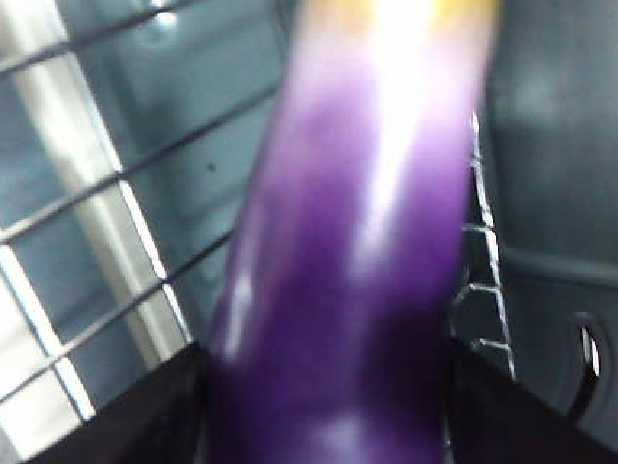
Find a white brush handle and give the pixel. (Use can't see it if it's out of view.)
can't see it
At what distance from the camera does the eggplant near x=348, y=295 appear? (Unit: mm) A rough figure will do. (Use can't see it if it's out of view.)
98
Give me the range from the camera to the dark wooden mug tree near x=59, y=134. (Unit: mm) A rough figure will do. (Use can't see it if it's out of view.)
can't see it
